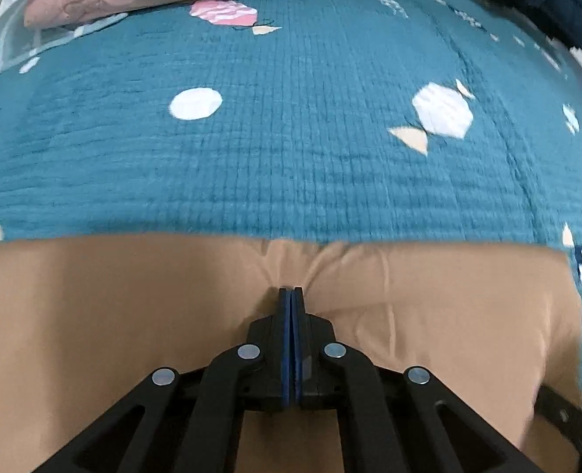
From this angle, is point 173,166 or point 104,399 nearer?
point 104,399

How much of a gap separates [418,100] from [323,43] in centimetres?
11.5

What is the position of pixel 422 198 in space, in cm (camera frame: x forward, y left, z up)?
(18.3, -9.8, 2.8)

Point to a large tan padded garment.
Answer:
(441, 300)

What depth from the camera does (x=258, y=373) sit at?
7.2 cm

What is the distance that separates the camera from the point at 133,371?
11.1 cm

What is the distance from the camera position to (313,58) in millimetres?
220

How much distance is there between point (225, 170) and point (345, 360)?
141mm

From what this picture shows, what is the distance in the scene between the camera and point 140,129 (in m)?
0.177

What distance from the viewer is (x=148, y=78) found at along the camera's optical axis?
0.635 ft

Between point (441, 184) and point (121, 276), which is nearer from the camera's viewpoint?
point (121, 276)

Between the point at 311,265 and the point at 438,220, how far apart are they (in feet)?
0.350

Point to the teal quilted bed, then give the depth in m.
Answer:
(287, 147), 0.183 m

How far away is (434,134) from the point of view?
207 millimetres

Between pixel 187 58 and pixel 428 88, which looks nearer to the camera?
pixel 187 58

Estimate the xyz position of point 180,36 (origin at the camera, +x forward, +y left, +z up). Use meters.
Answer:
(0.217, 0.120, 0.218)

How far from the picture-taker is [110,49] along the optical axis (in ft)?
0.676

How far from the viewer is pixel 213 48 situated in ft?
0.698

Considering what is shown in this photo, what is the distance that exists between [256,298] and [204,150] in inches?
4.36
